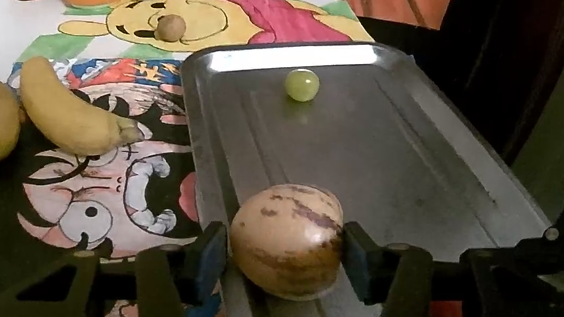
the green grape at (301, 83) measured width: 2.6 centimeters.
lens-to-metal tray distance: 27.7 centimeters.
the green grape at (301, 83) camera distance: 28.9 centimeters.
